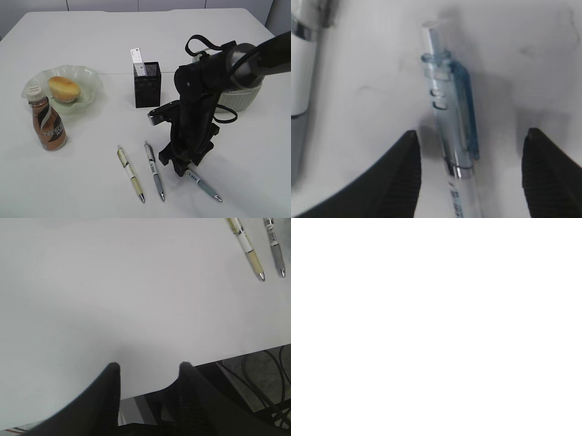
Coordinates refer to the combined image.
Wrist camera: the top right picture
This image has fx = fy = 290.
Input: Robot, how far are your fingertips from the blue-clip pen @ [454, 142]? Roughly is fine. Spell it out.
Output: one centimetre
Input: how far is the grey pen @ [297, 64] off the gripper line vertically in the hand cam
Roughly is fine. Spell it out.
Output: up four centimetres
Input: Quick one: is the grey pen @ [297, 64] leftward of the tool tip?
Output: yep
